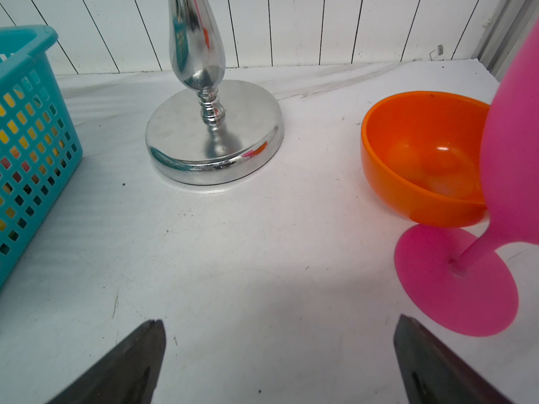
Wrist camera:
Moving straight along its axis, the tool tip reaches the level of the basket near (10, 149) after 0.110 m.
Centering the claw on the basket near (10, 149) means moving it 0.199 m to the left and 0.036 m up.
